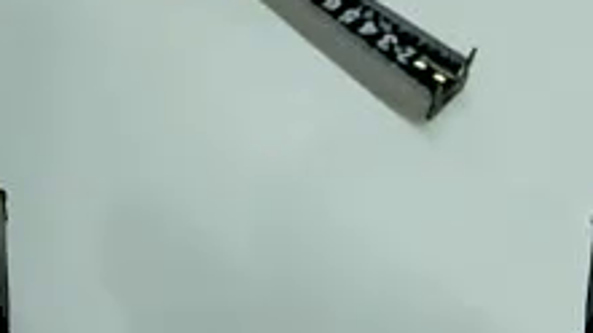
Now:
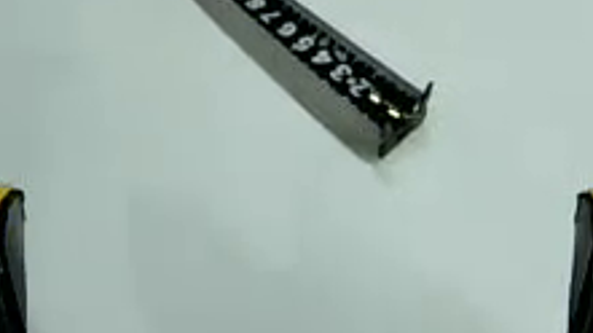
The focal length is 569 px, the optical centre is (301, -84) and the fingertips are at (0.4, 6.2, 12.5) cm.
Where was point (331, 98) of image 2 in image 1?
[377, 65]
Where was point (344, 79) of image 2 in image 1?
[391, 47]
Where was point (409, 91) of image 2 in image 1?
[453, 56]
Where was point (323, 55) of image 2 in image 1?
[369, 26]
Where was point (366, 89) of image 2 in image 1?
[412, 57]
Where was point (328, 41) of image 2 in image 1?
[373, 13]
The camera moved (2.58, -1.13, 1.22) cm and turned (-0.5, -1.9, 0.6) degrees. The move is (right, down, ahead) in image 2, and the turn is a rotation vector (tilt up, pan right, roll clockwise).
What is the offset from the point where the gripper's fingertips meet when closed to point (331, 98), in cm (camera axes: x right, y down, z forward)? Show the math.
Match in image 1: (377, 65)
Lens distortion: small
Without the rotation = (377, 65) rotated by (0.5, 1.9, -0.6) degrees = (398, 60)
Disparity in x = 398 - 331 = 67 px
Pixels from centre = 398 - 301 = 97 px
Depth = (focal length * move right - pixels from centre * move ahead) / disparity = (569 * 2.58 - 97 * 1.22) / 67 = (1468.02 - 118.34) / 67 = 1349.68 / 67 = 20.1 cm
Right of the camera ~ 1.1 cm
Down from the camera ~ 6.6 cm
From the fingertips = (right, down, depth) - fingertips = (1.1, 6.6, 20.1) - (0.4, 6.2, 12.5) = (0.7, 0.4, 7.6) cm
Between the fingers? no
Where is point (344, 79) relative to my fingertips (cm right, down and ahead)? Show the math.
Match in image 1: (391, 47)
Lens distortion: small
Without the rotation = (391, 47) rotated by (0.5, 1.9, -0.6) degrees = (412, 41)
Disparity in x = 412 - 344 = 68 px
Pixels from centre = 412 - 301 = 111 px
Depth = (focal length * move right - pixels from centre * move ahead) / disparity = (569 * 2.58 - 111 * 1.22) / 68 = (1468.02 - 135.42) / 68 = 1332.6 / 68 = 19.6 cm
Right of the camera ~ 1.6 cm
Down from the camera ~ 5.8 cm
From the fingertips = (right, down, depth) - fingertips = (1.6, 5.8, 19.6) - (0.4, 6.2, 12.5) = (1.2, -0.4, 7.1) cm
Between the fingers? no
